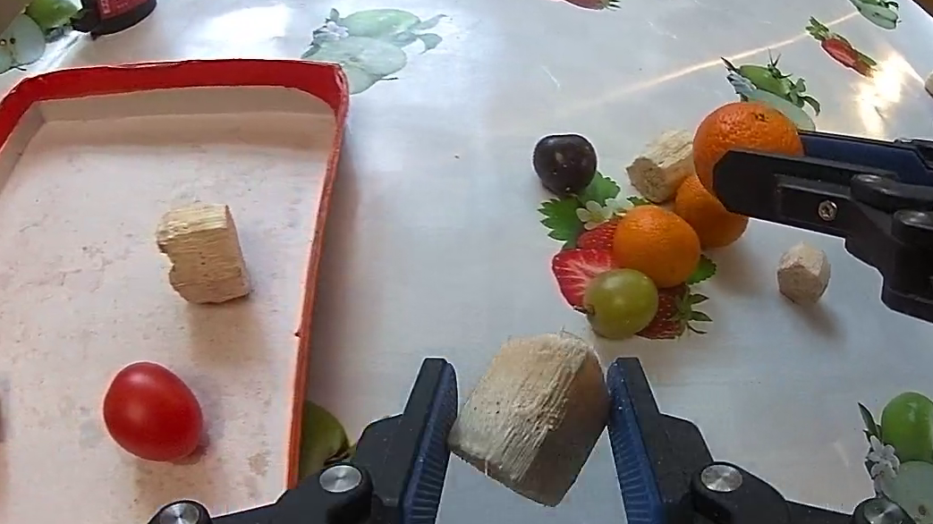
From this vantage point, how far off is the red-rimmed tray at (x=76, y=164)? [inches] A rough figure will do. 8
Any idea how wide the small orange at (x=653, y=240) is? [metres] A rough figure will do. 0.04
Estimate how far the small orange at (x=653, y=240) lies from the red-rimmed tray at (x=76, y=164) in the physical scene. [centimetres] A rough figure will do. 28
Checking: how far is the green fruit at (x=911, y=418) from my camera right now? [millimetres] 204
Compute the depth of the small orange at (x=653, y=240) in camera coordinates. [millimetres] 209
